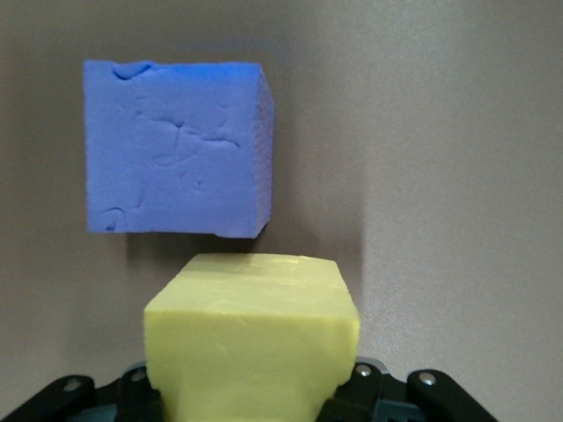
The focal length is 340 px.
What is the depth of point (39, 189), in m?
0.183
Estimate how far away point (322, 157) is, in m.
0.171
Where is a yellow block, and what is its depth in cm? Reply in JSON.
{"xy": [252, 333], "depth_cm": 9.6}
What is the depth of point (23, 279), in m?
0.187
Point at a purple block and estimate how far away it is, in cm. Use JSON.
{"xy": [179, 134], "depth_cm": 11.4}
